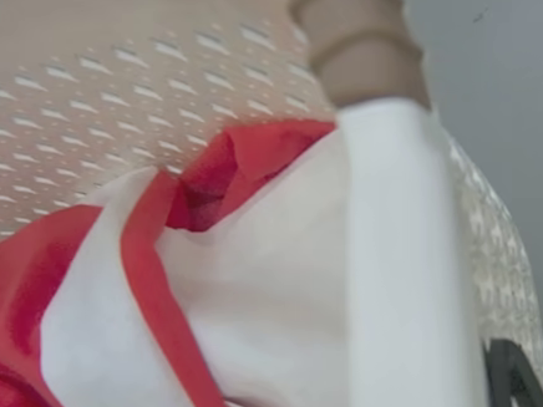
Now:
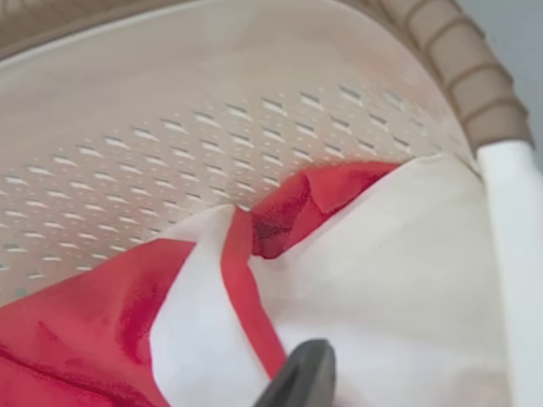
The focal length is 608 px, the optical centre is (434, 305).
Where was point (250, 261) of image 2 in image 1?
[163, 238]
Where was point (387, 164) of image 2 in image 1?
[325, 124]
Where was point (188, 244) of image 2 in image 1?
[94, 215]
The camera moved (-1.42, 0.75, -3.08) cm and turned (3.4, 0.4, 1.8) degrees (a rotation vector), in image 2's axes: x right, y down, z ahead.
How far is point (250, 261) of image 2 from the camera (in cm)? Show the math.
Same point in image 1: (163, 238)
Lens distortion: small
With the camera's turn undone = (163, 238) rotated by (-3.4, -0.4, -1.8) degrees = (158, 283)
Disparity in x = 158 - 250 = -92 px
Pixels from centre = 158 - 434 = -276 px
Depth = (focal length · move right - pixels from centre · move ahead) / disparity = (608 · (-1.42) - (-276) · (-3.08)) / (-92) = (-863.36 - 850.08) / (-92) = -1713.44 / (-92) = 18.6 cm
